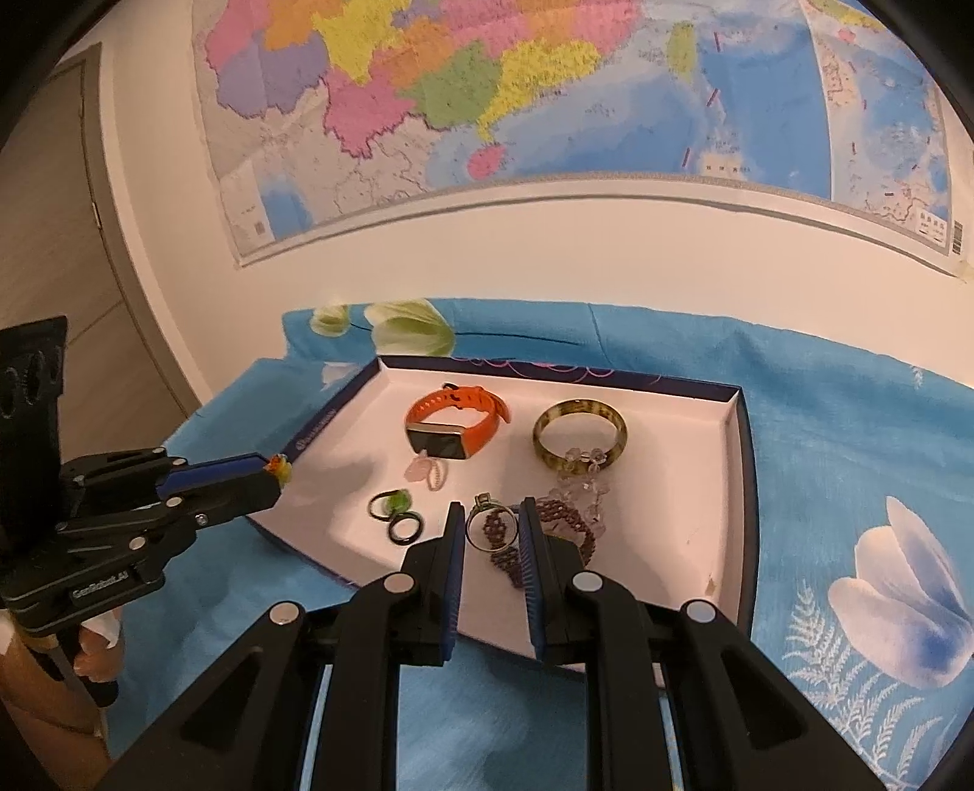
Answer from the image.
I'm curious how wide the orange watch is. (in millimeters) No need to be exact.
68 millimeters.
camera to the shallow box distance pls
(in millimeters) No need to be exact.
184 millimeters.
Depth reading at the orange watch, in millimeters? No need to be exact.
236 millimeters.
